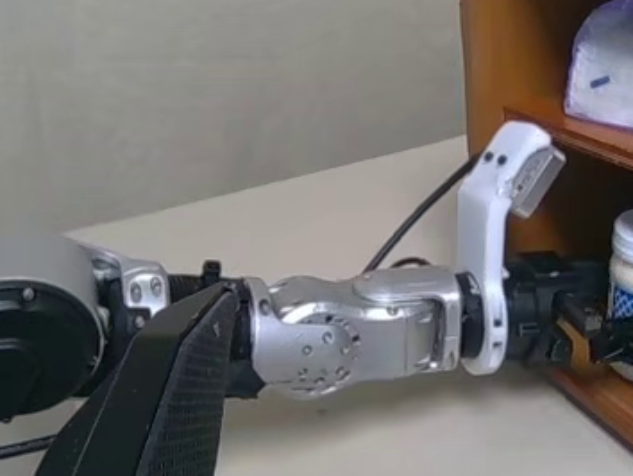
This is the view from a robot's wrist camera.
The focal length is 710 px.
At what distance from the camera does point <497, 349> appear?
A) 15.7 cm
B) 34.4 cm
B) 34.4 cm
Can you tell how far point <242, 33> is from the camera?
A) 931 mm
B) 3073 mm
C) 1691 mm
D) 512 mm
A) 931 mm
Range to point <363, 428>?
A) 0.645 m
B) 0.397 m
B) 0.397 m
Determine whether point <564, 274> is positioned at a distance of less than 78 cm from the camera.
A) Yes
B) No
A) Yes
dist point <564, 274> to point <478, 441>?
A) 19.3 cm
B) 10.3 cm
B) 10.3 cm
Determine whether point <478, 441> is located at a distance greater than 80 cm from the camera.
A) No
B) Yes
A) No
